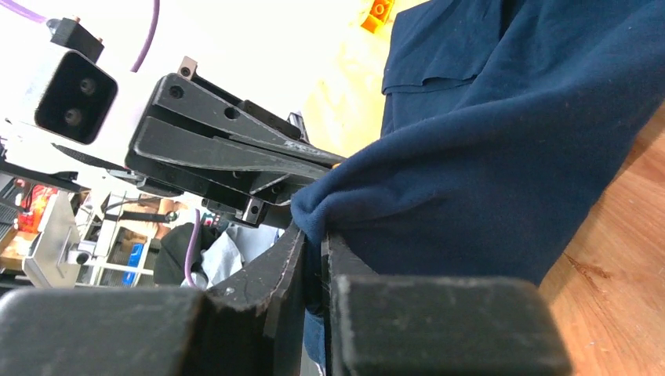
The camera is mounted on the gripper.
Question: which one is more distant the surface at x=663, y=168 or the surface at x=481, y=43
Answer: the surface at x=481, y=43

Question: which one is more distant the surface at x=310, y=111 or the surface at x=568, y=191
Answer: the surface at x=310, y=111

Question: How far does the camera sit from the surface at x=588, y=99?
Answer: 6.6 inches

Question: Let me know the depth of the surface at x=477, y=140.
Answer: 6.0 inches

Question: Quick one: depth of the surface at x=75, y=107?
Answer: 6.9 inches

